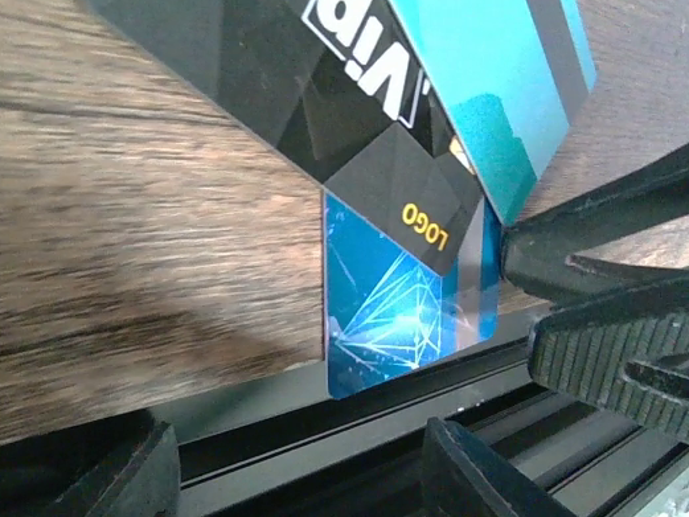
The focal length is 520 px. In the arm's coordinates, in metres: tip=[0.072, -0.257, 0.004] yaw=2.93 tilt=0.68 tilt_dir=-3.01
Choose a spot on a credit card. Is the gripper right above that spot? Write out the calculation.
Credit card: at (284, 32)
Spot straight below the gripper: (261, 424)
Offset right in the image ~ -0.003 m
Offset up in the image ~ 0.072 m
Image right, in the arm's axes = (cos(yaw), sin(yaw)) = (cos(2.93), sin(2.93)) = (-0.978, 0.210)
Image up, in the arm's axes = (-sin(yaw), cos(yaw)) = (-0.210, -0.978)
Move = offset right * image right + offset up * image up = -0.003 * (-0.978, 0.210) + 0.072 * (-0.210, -0.978) = (-0.012, -0.071) m
Goal = tip + move = (0.072, -0.257) + (-0.012, -0.071) = (0.060, -0.328) m
Length of the move = sqrt((-0.012)**2 + (-0.071)**2) = 0.072 m
Lined up (within 0.02 m)? 0.072 >= 0.02, so no
